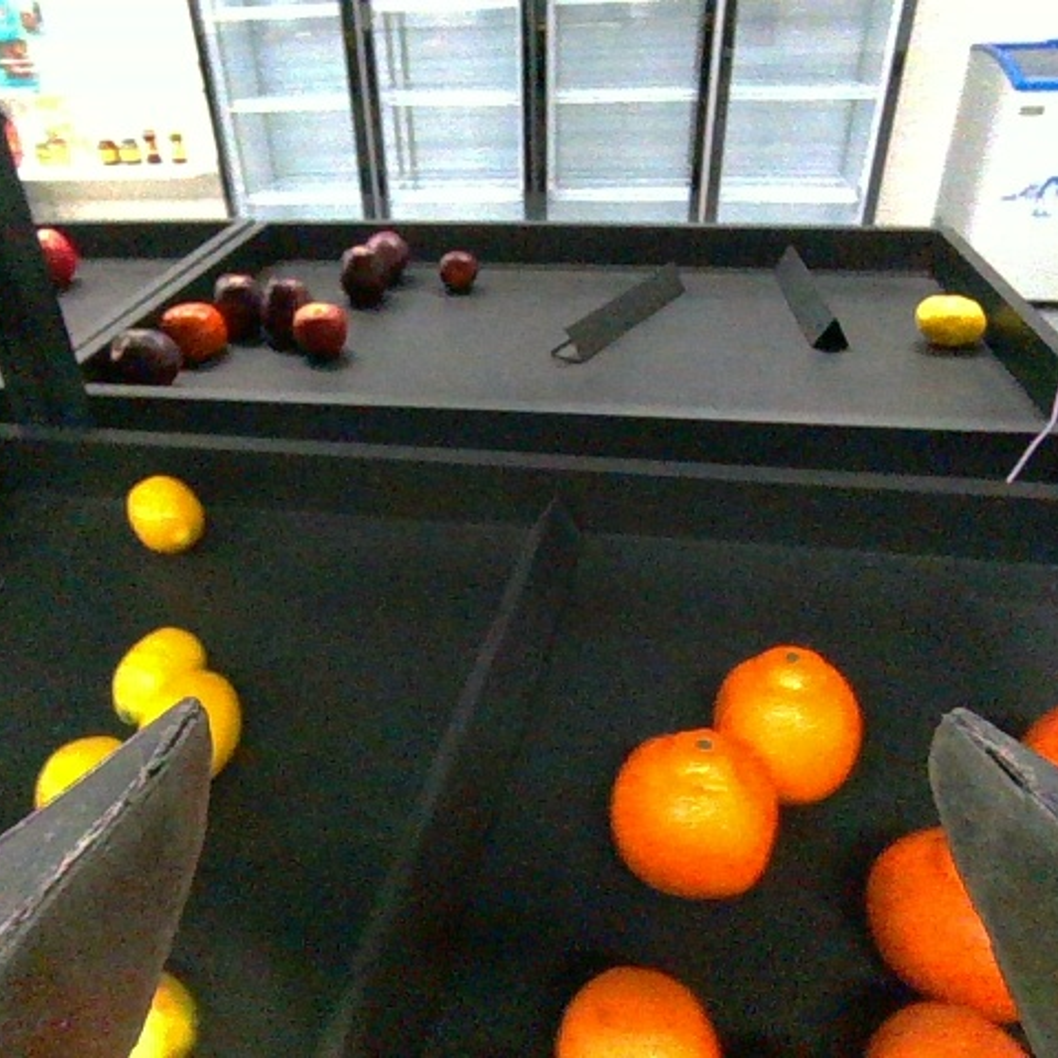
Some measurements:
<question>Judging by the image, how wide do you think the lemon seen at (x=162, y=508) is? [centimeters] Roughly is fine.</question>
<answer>7 centimeters.</answer>
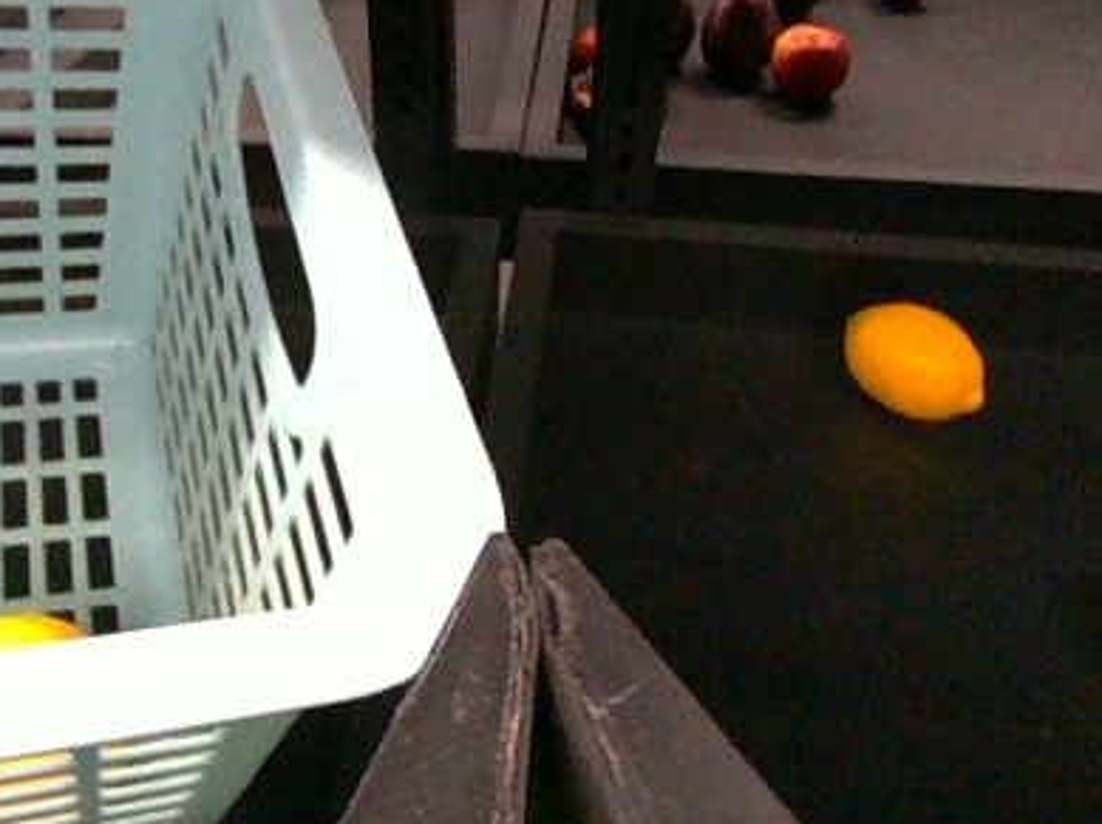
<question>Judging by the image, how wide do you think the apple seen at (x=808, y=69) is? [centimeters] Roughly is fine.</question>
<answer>7 centimeters.</answer>
